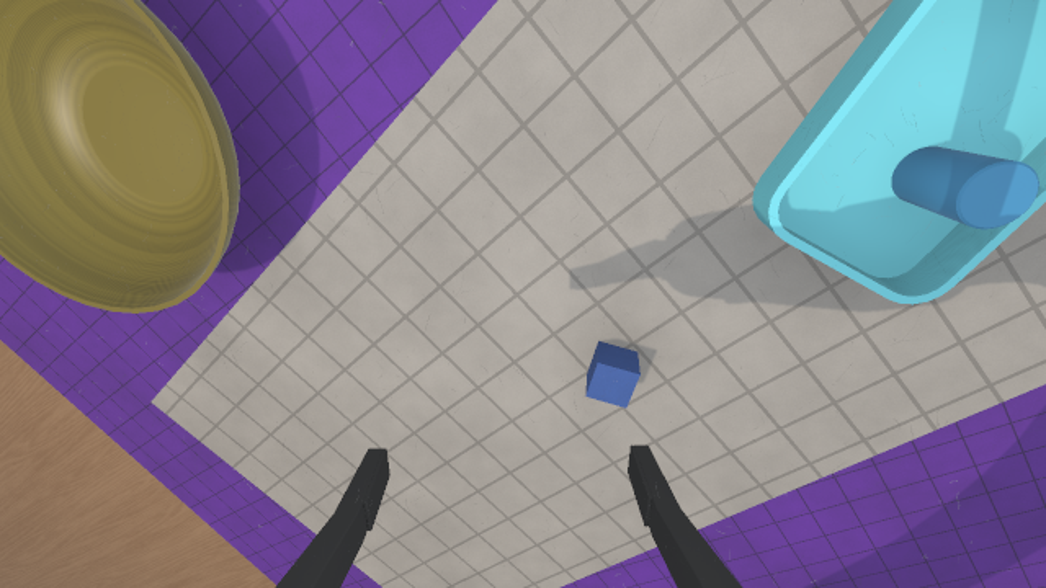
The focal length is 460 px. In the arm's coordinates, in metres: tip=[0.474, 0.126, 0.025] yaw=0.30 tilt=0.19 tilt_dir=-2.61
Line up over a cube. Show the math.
Cube: at (613, 374)
Spot straight below the gripper: (549, 303)
Error right in the image ≈ 0.038 m
Error up in the image ≈ -0.027 m
Image right, in the arm's axes = (cos(yaw), sin(yaw)) = (cos(0.30), sin(0.30)) = (0.955, 0.296)
Image up, in the arm's axes = (-sin(yaw), cos(yaw)) = (-0.296, 0.955)
Move = error right · image right + error up · image up = 0.038 · (0.955, 0.296) + (-0.027) · (-0.296, 0.955) = (0.044, -0.015) m
Goal = tip + move = (0.474, 0.126) + (0.044, -0.015) = (0.518, 0.111) m
Distance to move = √(0.044² + (-0.015)²) = 0.046 m
Lined up already (within 0.02 m)? 0.046 ≥ 0.02, so no
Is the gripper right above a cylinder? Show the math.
Cylinder: at (966, 185)
Spot straight below the gripper: (549, 303)
Error right in the image ≈ 0.149 m
Error up in the image ≈ 0.080 m
Image right, in the arm's axes = (cos(yaw), sin(yaw)) = (cos(0.30), sin(0.30)) = (0.955, 0.296)
Image up, in the arm's axes = (-sin(yaw), cos(yaw)) = (-0.296, 0.955)
Move = error right · image right + error up · image up = 0.149 · (0.955, 0.296) + 0.080 · (-0.296, 0.955) = (0.119, 0.121) m
Goal = tip + move = (0.474, 0.126) + (0.119, 0.121) = (0.593, 0.247) m
Distance to move = √(0.119² + 0.121²) = 0.170 m
Lined up (within 0.02 m)? 0.170 ≥ 0.02, so no
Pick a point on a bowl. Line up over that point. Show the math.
Bowl: at (110, 155)
Spot straight below the gripper: (549, 303)
Error right in the image ≈ -0.252 m
Error up in the image ≈ 0.074 m
Image right, in the arm's axes = (cos(yaw), sin(yaw)) = (cos(0.30), sin(0.30)) = (0.955, 0.296)
Image up, in the arm's axes = (-sin(yaw), cos(yaw)) = (-0.296, 0.955)
Move = error right · image right + error up · image up = -0.252 · (0.955, 0.296) + 0.074 · (-0.296, 0.955) = (-0.263, -0.004) m
Goal = tip + move = (0.474, 0.126) + (-0.263, -0.004) = (0.211, 0.122) m
Distance to move = √((-0.263)² + (-0.004)²) = 0.263 m
Lined up already (within 0.02 m)? 0.263 ≥ 0.02, so no
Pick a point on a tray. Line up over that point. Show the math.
Tray: at (912, 106)
Spot straight below the gripper: (549, 303)
Error right in the image ≈ 0.148 m
Error up in the image ≈ 0.104 m
Image right, in the arm's axes = (cos(yaw), sin(yaw)) = (cos(0.30), sin(0.30)) = (0.955, 0.296)
Image up, in the arm's axes = (-sin(yaw), cos(yaw)) = (-0.296, 0.955)
Move = error right · image right + error up · image up = 0.148 · (0.955, 0.296) + 0.104 · (-0.296, 0.955) = (0.111, 0.143) m
Goal = tip + move = (0.474, 0.126) + (0.111, 0.143) = (0.585, 0.269) m
Distance to move = √(0.111² + 0.143²) = 0.181 m
Lined up already (within 0.02 m)? 0.181 ≥ 0.02, so no
